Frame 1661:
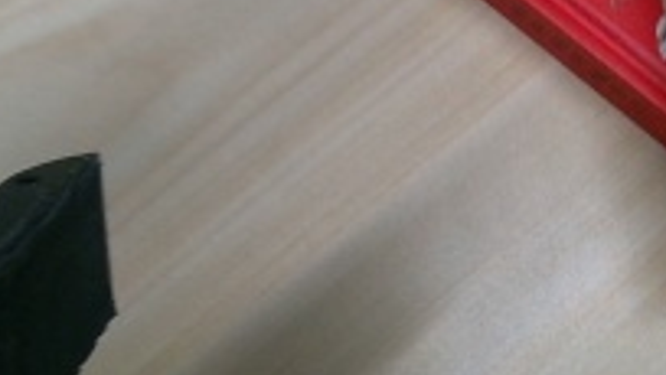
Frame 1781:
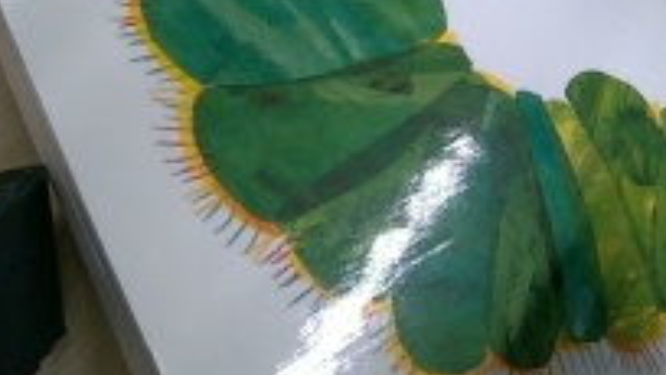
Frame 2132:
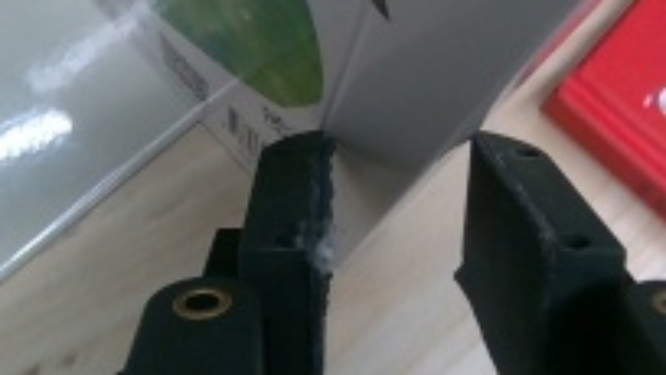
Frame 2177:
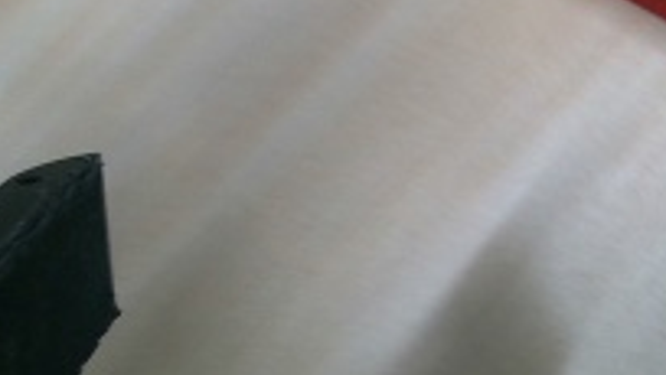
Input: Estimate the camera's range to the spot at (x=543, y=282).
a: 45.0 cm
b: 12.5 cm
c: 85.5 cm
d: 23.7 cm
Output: b
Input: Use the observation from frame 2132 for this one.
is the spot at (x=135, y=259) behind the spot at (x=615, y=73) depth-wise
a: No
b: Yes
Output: a
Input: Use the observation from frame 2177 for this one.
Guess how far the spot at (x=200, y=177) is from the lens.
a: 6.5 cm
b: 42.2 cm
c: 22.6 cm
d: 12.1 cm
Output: d
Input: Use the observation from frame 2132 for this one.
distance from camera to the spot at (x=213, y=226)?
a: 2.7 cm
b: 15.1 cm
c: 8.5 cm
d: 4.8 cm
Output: b
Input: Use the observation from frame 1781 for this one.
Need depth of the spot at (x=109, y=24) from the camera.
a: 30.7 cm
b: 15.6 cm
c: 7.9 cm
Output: c
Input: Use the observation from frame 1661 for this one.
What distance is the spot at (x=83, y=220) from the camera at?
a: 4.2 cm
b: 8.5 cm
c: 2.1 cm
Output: b
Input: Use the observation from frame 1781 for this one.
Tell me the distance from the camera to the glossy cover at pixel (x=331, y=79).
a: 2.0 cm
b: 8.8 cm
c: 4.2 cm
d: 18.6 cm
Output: b
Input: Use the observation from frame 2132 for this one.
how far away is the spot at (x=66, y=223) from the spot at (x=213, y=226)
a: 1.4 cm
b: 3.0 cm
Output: b
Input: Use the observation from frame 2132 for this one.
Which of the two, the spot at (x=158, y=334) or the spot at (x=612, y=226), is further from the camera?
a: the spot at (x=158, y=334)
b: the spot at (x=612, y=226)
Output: b
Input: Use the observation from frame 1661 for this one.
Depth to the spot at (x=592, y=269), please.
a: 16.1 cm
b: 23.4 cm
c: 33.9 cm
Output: a
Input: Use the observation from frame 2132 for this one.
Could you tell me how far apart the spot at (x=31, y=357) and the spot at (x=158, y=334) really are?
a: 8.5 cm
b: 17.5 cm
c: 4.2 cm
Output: a
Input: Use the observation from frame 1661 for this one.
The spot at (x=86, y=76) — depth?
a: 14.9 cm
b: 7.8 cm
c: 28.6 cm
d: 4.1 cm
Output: a
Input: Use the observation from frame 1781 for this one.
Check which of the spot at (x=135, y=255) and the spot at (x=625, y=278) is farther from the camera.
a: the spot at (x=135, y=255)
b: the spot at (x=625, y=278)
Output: b
